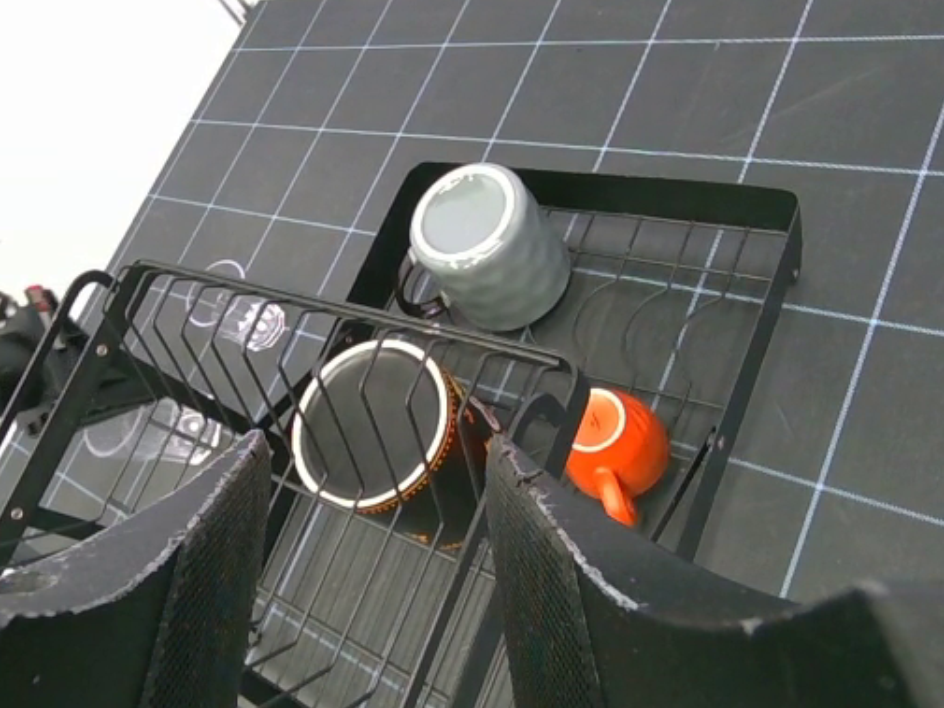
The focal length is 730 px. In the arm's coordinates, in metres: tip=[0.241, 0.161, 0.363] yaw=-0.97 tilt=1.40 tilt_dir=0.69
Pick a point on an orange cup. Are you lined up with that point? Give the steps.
Orange cup: at (617, 462)
Spot straight below the gripper: (675, 654)
Gap right in the image ≈ -0.004 m
Gap up in the image ≈ 0.094 m
Image right, in the arm's axes = (cos(yaw), sin(yaw)) = (cos(-0.97), sin(-0.97)) = (0.565, -0.825)
Image up, in the arm's axes = (-sin(yaw), cos(yaw)) = (0.825, 0.565)
Move = gap right · image right + gap up · image up = -0.004 · (0.565, -0.825) + 0.094 · (0.825, 0.565) = (0.075, 0.056) m
New position = tip + move = (0.241, 0.161) + (0.075, 0.056) = (0.316, 0.217) m
Length of the move = √(0.075² + 0.056²) = 0.094 m
Lined up (within 0.02 m)? 0.094 ≥ 0.02, so no
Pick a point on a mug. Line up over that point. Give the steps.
Mug: at (496, 260)
Spot straight below the gripper: (675, 654)
Gap right in the image ≈ -0.049 m
Gap up in the image ≈ 0.220 m
Image right, in the arm's axes = (cos(yaw), sin(yaw)) = (cos(-0.97), sin(-0.97)) = (0.565, -0.825)
Image up, in the arm's axes = (-sin(yaw), cos(yaw)) = (0.825, 0.565)
Move = gap right · image right + gap up · image up = -0.049 · (0.565, -0.825) + 0.220 · (0.825, 0.565) = (0.154, 0.165) m
New position = tip + move = (0.241, 0.161) + (0.154, 0.165) = (0.395, 0.326) m
Length of the move = √(0.154² + 0.165²) = 0.226 m
Lined up before moving (within 0.02 m)? 0.226 ≥ 0.02, so no
